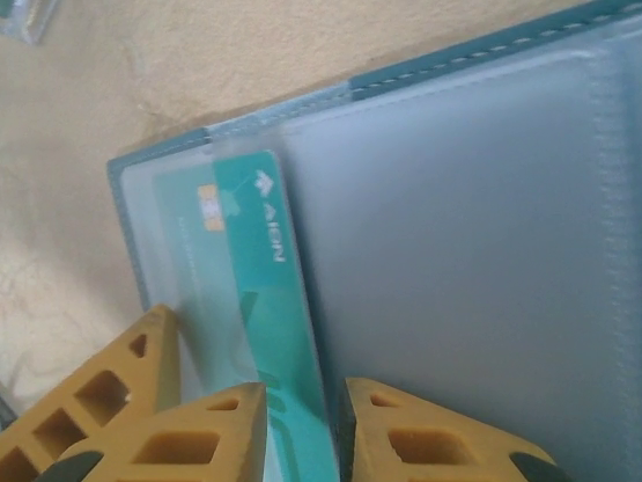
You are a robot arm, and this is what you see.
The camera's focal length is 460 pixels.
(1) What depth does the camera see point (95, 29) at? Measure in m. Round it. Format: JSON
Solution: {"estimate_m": 0.14}
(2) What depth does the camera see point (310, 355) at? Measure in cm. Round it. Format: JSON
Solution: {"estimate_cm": 10}
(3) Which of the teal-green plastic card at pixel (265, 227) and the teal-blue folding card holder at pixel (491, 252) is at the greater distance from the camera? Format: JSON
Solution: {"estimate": "teal-green plastic card"}
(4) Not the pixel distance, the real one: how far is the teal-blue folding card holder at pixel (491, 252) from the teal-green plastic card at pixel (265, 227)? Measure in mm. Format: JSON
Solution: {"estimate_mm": 46}
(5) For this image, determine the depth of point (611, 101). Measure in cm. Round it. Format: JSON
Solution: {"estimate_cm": 6}
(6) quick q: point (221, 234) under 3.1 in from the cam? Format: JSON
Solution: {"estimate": false}
